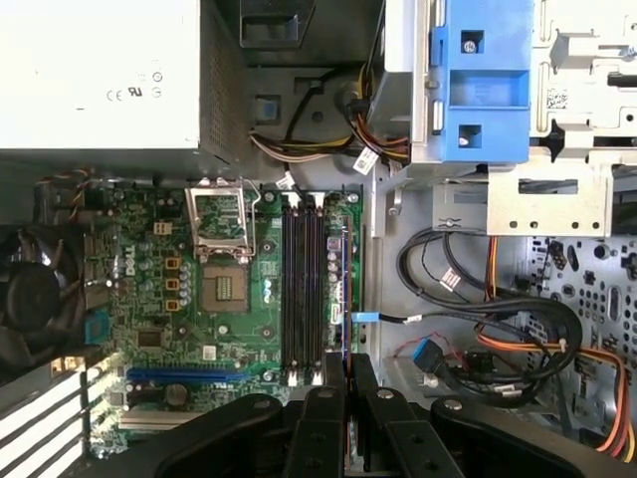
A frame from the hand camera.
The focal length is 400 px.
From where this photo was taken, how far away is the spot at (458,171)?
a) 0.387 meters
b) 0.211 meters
b) 0.211 meters
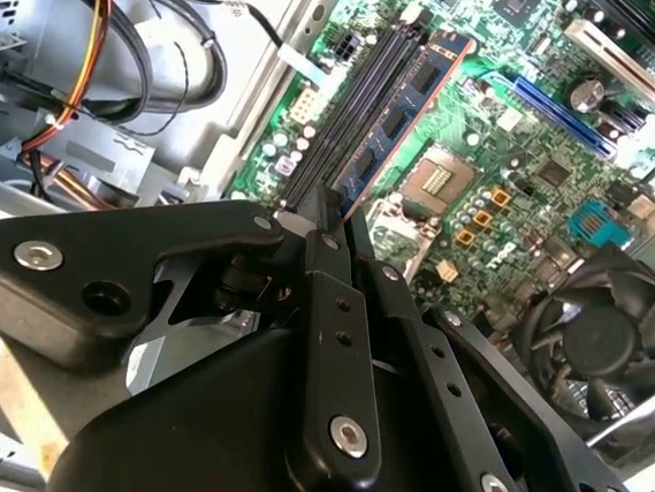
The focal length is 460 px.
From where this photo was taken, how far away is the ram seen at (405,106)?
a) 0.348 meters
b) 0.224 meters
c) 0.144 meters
c) 0.144 meters
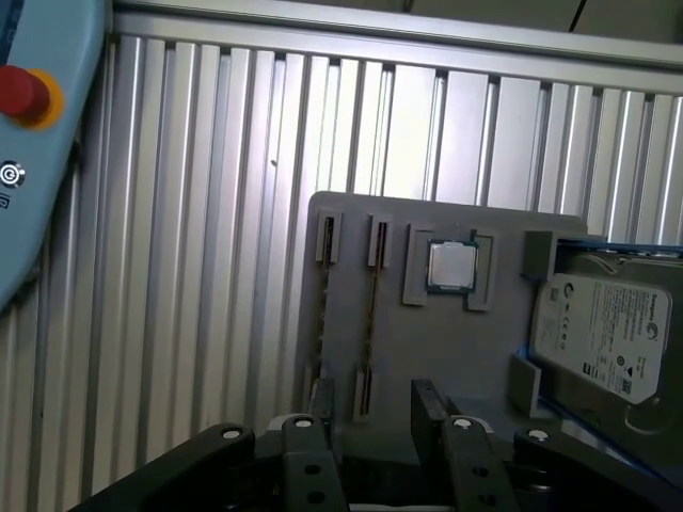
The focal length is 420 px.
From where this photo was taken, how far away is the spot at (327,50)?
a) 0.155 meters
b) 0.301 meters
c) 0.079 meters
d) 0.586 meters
b) 0.301 meters
